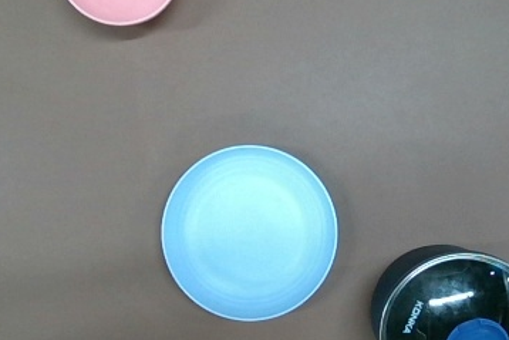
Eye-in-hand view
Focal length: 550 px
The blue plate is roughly 19.8 centimetres across.
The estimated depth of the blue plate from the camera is 64.3 centimetres.
